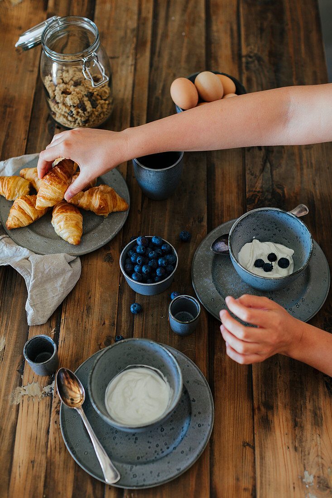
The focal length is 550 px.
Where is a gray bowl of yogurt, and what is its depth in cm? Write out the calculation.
Location: (135, 384)
Endpoints: (97, 411), (173, 357)
Apparent span = √((173 - 97)² + (411 - 357)²) = 93 px
Real span ≈ 12.5 cm
Distance = focal length · real span / apparent span = 550 · 12.5 / 93 = 73.9 cm
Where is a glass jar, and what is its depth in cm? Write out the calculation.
Location: (74, 71)
Endpoints: (60, 18), (89, 127)
Apparent span = √((89 - 60)² + (127 - 18)²) = 113 px
Real span ≈ 20.3 cm
Distance = focal length · real span / apparent span = 550 · 20.3 / 113 = 98.8 cm
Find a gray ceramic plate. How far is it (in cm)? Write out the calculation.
Location: (145, 445)
Endpoints: (69, 451), (212, 418)
Apparent span = √((212 - 69)² + (451 - 418)²) = 147 px
Real span ≈ 19.8 cm
Distance = focal length · real span / apparent span = 550 · 19.8 / 147 = 74.1 cm
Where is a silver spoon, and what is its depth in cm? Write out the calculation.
Location: (75, 402)
Endpoints: (60, 369), (114, 481)
Apparent span = √((114 - 60)² + (481 - 369)²) = 124 px
Real span ≈ 17.4 cm
Distance = focal length · real span / apparent span = 550 · 17.4 / 124 = 77.2 cm
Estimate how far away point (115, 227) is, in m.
0.92
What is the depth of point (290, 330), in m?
0.74
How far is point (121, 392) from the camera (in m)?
0.74
